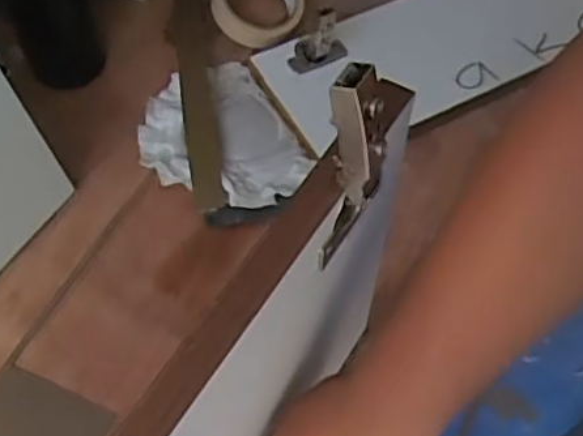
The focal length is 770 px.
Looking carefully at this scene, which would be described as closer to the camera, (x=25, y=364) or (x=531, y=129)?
(x=531, y=129)

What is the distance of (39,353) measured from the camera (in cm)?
65.9

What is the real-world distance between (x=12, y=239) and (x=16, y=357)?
0.387 feet

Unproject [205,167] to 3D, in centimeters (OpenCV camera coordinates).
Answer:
(-8.2, -4.8, 74.6)

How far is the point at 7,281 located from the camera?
2.290ft

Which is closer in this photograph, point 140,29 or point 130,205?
point 130,205

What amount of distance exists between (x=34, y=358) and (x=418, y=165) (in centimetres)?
40.5

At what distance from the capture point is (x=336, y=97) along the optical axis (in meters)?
0.328

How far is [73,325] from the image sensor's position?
677mm

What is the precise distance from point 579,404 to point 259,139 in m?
0.751

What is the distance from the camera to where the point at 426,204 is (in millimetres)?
742

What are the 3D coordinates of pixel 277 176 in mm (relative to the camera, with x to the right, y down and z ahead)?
(-13, -40, 748)

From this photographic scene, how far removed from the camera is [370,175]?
0.362 meters

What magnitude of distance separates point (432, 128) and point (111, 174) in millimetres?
323

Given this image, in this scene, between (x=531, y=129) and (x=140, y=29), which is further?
(x=140, y=29)

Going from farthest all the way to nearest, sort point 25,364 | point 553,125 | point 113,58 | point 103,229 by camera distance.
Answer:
point 113,58 > point 103,229 > point 25,364 > point 553,125

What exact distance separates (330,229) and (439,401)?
112 millimetres

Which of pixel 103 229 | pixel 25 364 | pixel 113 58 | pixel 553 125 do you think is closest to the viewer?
pixel 553 125

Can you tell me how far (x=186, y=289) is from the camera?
706 millimetres

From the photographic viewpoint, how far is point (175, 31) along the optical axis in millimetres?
832

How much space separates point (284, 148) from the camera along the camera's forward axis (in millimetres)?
774

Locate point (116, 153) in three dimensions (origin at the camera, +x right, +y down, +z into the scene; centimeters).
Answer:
(-17.3, -6.4, 76.8)

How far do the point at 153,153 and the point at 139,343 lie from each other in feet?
0.640
